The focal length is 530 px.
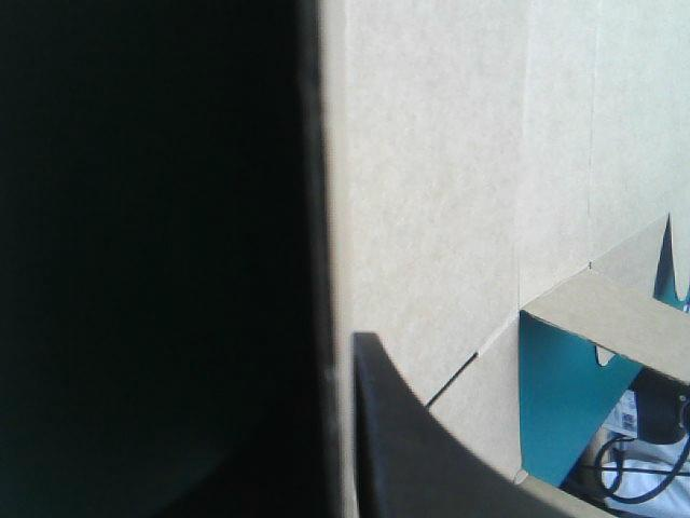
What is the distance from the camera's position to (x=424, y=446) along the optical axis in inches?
2.90

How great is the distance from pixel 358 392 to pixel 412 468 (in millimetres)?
25

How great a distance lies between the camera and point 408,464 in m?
0.069

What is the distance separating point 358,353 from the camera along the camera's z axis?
4.08 inches

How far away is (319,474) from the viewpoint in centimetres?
6.8

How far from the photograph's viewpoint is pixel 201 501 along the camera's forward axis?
6.1 cm

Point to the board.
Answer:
[432, 216]

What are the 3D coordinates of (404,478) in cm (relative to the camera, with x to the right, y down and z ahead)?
(0.8, 3.0, 6.5)

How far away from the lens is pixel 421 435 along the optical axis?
7.7 centimetres

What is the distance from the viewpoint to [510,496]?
0.061 meters

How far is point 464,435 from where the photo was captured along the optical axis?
275mm

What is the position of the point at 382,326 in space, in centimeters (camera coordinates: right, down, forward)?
(1.7, 3.7, 21.3)
